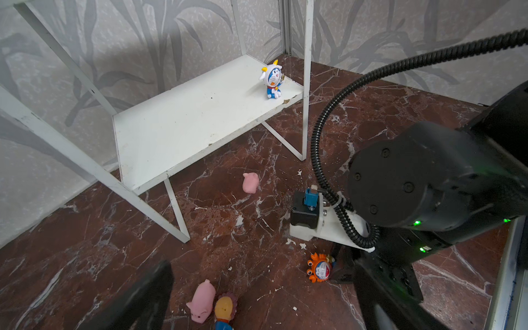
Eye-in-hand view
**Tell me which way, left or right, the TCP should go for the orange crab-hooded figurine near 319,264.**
right

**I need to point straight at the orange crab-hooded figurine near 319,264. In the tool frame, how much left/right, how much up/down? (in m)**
right 0.086 metres / down 0.157 metres

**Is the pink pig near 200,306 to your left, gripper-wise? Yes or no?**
yes

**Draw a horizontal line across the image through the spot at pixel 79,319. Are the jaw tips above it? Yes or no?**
yes

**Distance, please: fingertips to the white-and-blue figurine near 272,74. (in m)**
0.245 metres

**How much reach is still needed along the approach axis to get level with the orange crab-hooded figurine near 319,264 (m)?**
0.120 metres

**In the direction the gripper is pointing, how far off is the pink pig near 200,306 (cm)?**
9.2 centimetres

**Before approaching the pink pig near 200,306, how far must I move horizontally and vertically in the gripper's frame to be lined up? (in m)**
left 0.087 metres / down 0.202 metres

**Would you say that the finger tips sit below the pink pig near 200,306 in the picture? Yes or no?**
no

